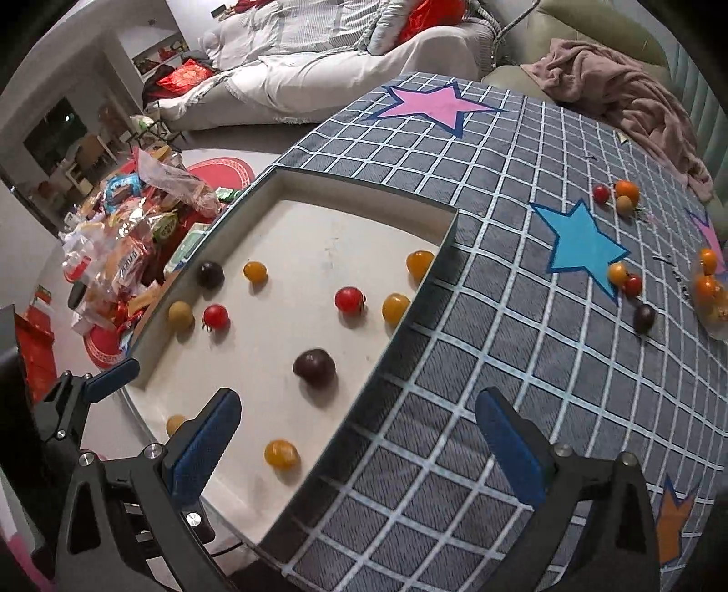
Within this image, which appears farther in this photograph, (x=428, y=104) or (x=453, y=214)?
(x=428, y=104)

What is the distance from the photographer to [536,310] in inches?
7.57

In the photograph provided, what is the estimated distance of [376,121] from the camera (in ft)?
1.145

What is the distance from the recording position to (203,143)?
175.7 cm

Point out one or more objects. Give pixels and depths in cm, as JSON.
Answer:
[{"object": "pink star", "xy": [432, 106], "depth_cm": 35.5}, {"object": "grey checked cloth", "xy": [500, 283], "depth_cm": 20.8}]

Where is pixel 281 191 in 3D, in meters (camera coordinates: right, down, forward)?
(-0.088, -0.139, 0.297)

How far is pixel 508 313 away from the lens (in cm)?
19.6

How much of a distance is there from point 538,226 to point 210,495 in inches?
15.05

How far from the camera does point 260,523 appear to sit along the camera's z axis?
0.510 feet

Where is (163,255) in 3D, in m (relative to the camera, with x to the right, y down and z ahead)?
(-0.441, -0.126, 0.516)

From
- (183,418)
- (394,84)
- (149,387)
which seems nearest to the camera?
(183,418)

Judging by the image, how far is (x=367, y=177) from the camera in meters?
0.291

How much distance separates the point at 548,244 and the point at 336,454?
25.6cm

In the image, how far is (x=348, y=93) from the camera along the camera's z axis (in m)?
0.854

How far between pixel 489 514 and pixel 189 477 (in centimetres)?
18.1

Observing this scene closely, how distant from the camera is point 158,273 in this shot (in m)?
0.509

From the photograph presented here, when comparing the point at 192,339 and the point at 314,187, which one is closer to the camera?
the point at 192,339

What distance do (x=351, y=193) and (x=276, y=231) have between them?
0.086m
